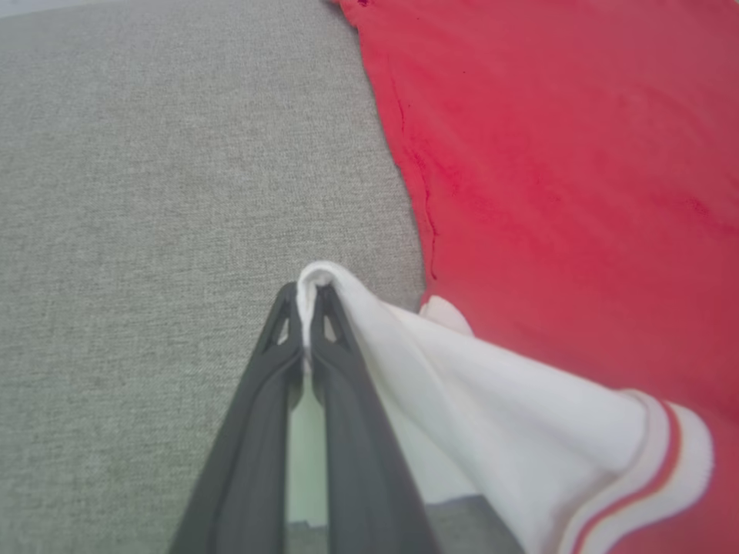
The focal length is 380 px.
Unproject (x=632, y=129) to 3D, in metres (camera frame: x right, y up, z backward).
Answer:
(0.142, 0.080, -0.213)

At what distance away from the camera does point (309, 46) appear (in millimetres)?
238

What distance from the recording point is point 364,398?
0.068 m

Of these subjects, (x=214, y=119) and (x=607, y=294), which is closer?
(x=607, y=294)

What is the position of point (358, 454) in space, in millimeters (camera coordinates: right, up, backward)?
(-2, -28, -62)

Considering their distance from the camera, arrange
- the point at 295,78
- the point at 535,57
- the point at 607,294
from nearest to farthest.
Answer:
1. the point at 607,294
2. the point at 295,78
3. the point at 535,57

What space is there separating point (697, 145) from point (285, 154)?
21.9 cm

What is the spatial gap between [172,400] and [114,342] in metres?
0.032

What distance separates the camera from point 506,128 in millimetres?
205

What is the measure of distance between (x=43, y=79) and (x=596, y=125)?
327mm

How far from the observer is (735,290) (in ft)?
0.547

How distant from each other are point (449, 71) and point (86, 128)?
0.208 m

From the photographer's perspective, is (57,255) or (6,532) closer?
(6,532)

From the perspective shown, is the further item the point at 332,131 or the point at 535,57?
the point at 535,57

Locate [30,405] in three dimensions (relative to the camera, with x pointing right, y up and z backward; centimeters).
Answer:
(-11.6, -4.5, -11.6)

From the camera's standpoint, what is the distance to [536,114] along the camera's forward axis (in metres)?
0.213

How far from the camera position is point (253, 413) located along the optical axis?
0.065 m

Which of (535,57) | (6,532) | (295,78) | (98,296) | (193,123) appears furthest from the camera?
(535,57)

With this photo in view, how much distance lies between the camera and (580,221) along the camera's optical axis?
0.578ft

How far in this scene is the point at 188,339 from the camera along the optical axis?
0.133 meters

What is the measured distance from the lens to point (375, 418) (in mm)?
66

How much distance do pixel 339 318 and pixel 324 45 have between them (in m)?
0.222

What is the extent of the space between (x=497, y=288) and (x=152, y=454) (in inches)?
5.42
